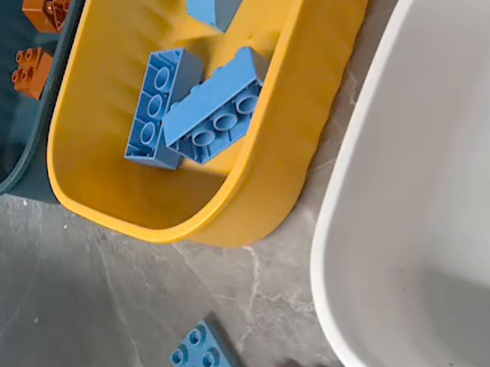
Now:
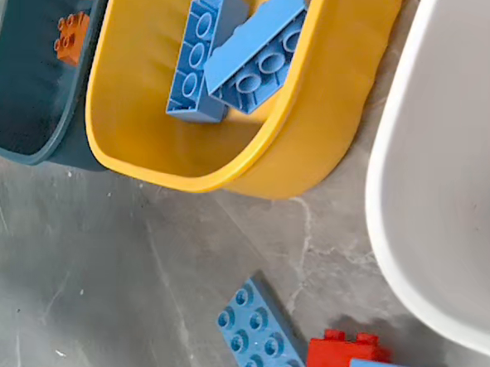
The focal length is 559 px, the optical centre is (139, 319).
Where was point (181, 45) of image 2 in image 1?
[139, 94]
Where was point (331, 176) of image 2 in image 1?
[278, 230]
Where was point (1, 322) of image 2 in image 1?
out of view
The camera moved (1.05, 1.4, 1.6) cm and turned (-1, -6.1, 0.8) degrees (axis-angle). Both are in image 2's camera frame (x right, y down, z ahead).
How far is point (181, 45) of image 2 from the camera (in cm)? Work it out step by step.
Match in image 1: (139, 94)
Lens distortion: small, but non-square pixels can throw off triangulation
Depth by eye ≈ 33.1 cm
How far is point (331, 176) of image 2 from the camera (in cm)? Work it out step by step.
Match in image 1: (278, 230)
Lens distortion: small, but non-square pixels can throw off triangulation
Depth by eye ≈ 27.3 cm
